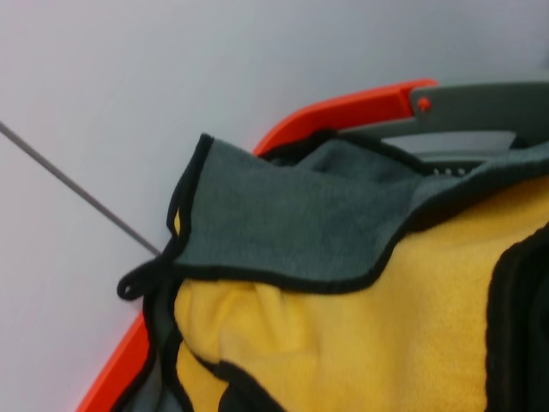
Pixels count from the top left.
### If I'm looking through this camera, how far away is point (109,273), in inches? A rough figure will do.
Point (109,273) sits about 13 inches away.

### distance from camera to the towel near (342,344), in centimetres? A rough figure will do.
Depth: 25 centimetres.

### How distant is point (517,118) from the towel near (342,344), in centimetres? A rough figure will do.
I'd say 15 centimetres.

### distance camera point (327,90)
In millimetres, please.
That's 406 millimetres.

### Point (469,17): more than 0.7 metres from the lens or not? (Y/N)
N.

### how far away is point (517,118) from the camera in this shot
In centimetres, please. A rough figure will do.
28 centimetres, roughly.

